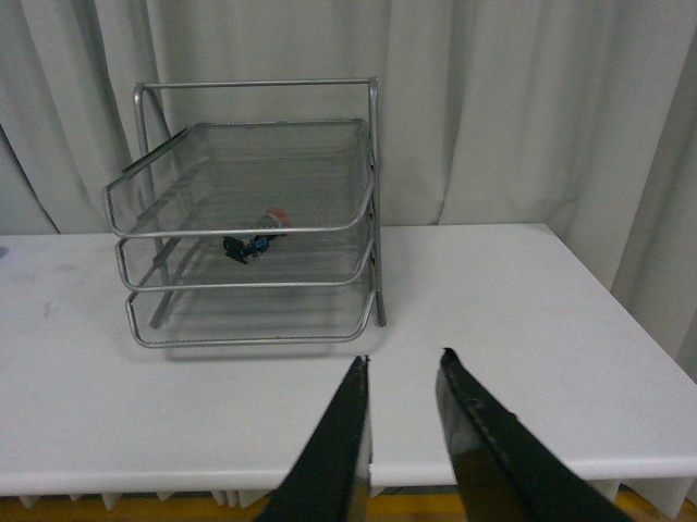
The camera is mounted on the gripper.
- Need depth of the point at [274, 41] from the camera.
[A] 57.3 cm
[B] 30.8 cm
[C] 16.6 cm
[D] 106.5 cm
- [A]
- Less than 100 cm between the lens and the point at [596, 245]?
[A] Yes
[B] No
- [A]
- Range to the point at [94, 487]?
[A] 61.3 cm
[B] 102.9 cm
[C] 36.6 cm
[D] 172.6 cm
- [C]
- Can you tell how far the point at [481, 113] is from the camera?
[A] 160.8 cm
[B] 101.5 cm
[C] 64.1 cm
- [C]
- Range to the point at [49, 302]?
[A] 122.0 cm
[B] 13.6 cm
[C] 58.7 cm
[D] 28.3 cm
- [C]
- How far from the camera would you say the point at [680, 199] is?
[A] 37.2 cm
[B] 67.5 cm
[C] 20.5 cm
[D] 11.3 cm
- [B]
